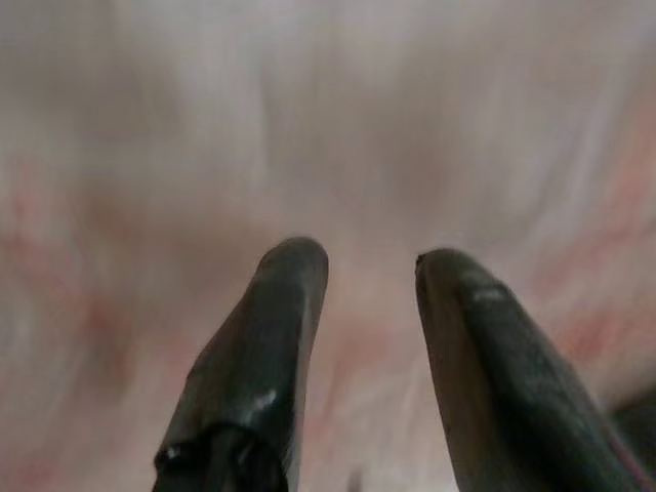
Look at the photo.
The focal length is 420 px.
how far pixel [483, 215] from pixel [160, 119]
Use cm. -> 14.2cm.
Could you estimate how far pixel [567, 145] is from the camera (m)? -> 0.169m.
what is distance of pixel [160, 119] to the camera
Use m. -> 0.126m.
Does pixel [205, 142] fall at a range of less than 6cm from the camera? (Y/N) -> N.
